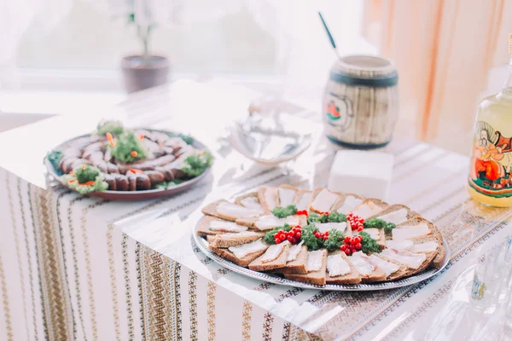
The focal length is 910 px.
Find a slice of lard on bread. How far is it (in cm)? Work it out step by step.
Pixel: (229, 210)
Edges: (202, 208), (259, 215)
Size in the image = √((259 − 202)² + (215 − 208)²) = 57 px
Real size ≈ 9.7 cm
Depth = focal length × real size ÷ size in the image = 910 × 9.7 ÷ 57 = 154.9 cm
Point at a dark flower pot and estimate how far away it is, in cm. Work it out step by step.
Pixel: (144, 72)
Edges: (123, 75), (168, 68)
Size in the image = √((168 − 123)² + (75 − 68)²) = 46 px
Real size ≈ 14.3 cm
Depth = focal length × real size ÷ size in the image = 910 × 14.3 ÷ 46 = 282.9 cm
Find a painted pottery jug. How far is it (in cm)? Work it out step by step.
Pixel: (361, 101)
Edges: (355, 147), (367, 55)
Size in the image = √((367 − 355)² + (147 − 55)²) = 93 px
Real size ≈ 17.7 cm
Depth = focal length × real size ÷ size in the image = 910 × 17.7 ÷ 93 = 173.2 cm
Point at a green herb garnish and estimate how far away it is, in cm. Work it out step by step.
Pixel: (128, 148)
Edges: (112, 147), (147, 151)
Size in the image = √((147 − 112)² + (151 − 147)²) = 35 px
Real size ≈ 6.5 cm
Depth = focal length × real size ÷ size in the image = 910 × 6.5 ÷ 35 = 169.0 cm
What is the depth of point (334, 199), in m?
1.572
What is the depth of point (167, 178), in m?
1.640
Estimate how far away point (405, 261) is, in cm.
138.9
